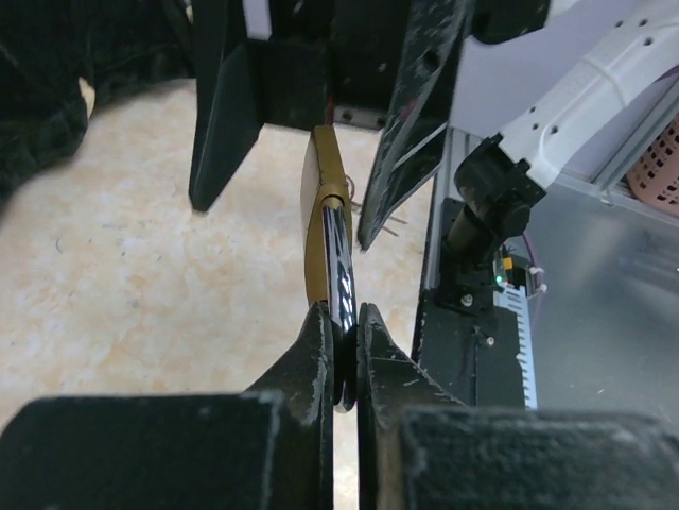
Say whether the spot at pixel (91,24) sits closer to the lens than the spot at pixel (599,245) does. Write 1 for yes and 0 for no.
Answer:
1
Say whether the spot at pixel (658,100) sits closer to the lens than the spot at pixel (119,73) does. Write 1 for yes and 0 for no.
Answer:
0
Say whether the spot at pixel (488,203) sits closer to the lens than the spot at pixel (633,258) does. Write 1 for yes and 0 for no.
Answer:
1
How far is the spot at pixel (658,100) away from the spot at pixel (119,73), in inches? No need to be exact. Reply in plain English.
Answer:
Measured point to point, the spot at pixel (658,100) and the spot at pixel (119,73) are 31 inches apart.
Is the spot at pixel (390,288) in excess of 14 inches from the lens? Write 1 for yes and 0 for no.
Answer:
1
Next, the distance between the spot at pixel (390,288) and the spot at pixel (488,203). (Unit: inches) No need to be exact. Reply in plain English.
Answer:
The spot at pixel (390,288) and the spot at pixel (488,203) sit about 5 inches from each other.
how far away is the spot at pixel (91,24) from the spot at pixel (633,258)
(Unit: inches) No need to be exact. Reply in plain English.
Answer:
Straight-line distance, the spot at pixel (633,258) to the spot at pixel (91,24): 31 inches.
